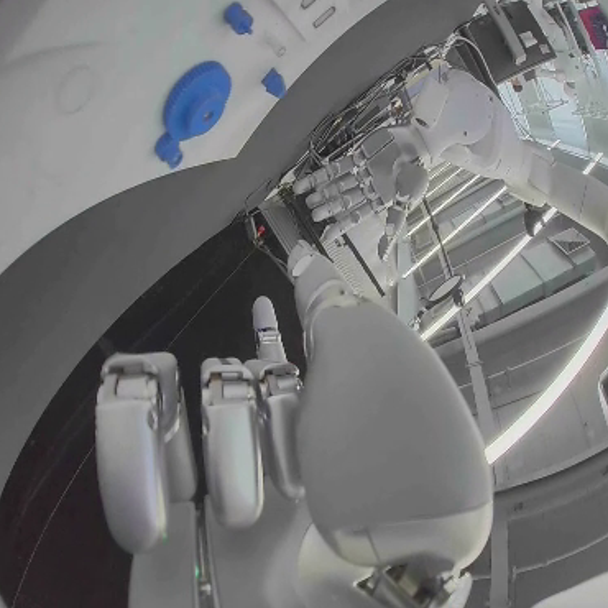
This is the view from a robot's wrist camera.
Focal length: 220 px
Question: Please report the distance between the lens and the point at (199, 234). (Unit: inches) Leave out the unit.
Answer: 18.9

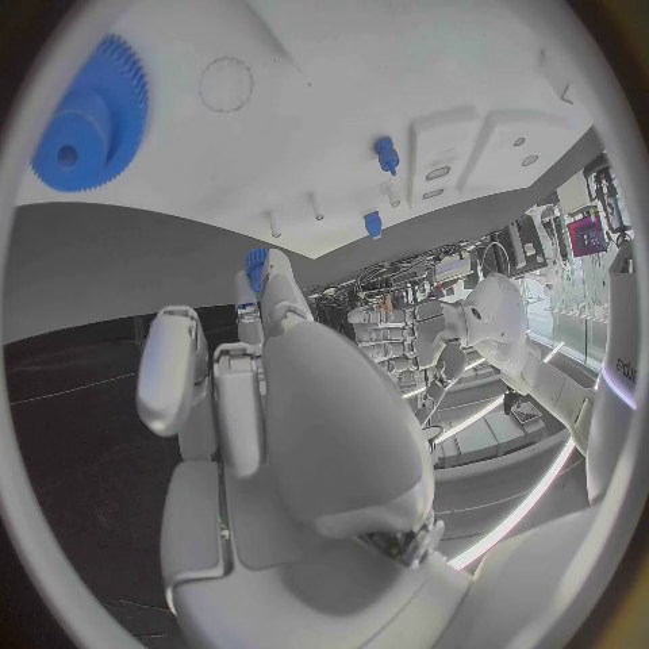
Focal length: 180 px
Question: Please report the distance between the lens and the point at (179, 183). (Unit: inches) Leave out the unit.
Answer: 3.0

